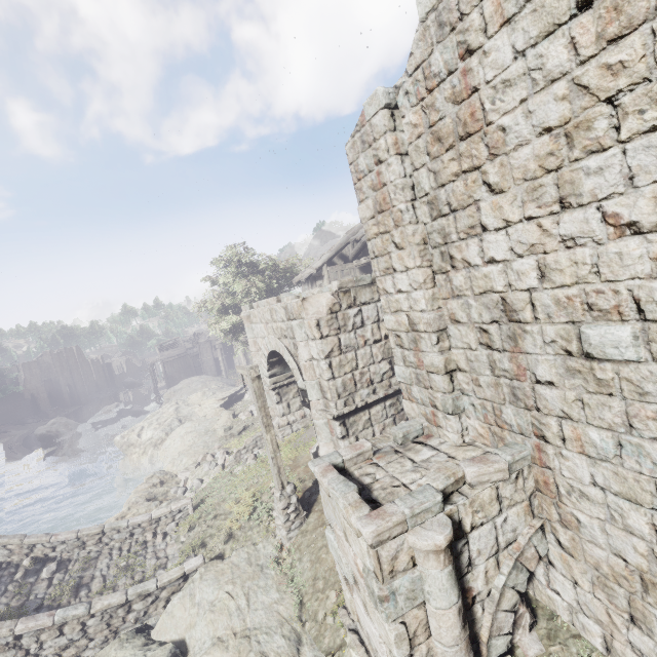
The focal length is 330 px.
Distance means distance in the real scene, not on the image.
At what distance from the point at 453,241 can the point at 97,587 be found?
13.2 m

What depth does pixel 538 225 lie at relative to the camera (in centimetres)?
379

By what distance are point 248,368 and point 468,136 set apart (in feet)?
22.7

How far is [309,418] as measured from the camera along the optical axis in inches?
600

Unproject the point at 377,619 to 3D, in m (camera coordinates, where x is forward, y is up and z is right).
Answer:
(4.21, -3.73, 0.62)

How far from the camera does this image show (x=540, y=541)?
4.77m

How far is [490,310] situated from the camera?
15.3 ft

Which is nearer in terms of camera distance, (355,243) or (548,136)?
(548,136)

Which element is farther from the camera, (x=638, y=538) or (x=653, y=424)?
(x=638, y=538)

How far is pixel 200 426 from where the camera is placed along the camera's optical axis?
72.7ft

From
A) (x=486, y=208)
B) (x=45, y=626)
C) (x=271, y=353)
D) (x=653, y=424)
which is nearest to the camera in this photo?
(x=653, y=424)

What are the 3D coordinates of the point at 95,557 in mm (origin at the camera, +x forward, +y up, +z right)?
(10844, -7574, -7675)

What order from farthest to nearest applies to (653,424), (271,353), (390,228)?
(271,353), (390,228), (653,424)

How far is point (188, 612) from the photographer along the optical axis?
8008mm

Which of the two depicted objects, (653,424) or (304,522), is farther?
(304,522)

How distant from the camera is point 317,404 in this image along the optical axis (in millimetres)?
10219

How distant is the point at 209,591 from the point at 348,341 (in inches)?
291

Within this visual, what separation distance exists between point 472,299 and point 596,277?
1.60 metres

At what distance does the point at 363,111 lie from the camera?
5441mm

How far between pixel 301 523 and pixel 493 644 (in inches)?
224

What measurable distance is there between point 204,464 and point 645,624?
15.8 metres

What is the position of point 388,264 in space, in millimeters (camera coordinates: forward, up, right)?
(5953, 1163, 1088)

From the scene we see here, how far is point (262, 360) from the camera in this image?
1446cm
